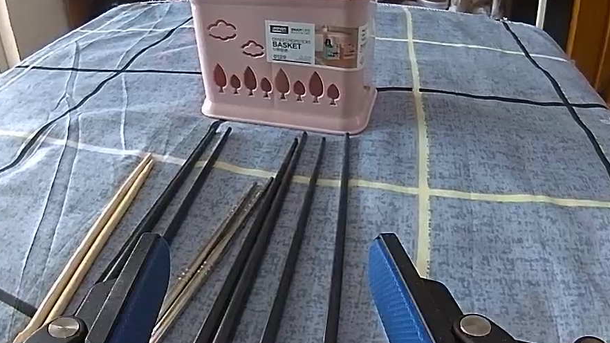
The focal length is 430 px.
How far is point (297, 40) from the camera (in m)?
0.313
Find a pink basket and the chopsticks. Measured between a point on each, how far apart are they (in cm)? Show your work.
Pink basket: pixel (288, 59), depth: about 32.4 cm
Chopsticks: pixel (282, 292), depth: about 20.8 cm
Difference in the image plane: about 13.9 cm
Depth difference = 32.4 - 20.8 = 11.6 cm
Total distance = sqrt(difference in the image plane^2 + depth difference^2) = sqrt(13.9^2 + 11.6^2) = 18.1 cm
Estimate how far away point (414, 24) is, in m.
0.562
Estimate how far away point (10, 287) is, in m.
0.208
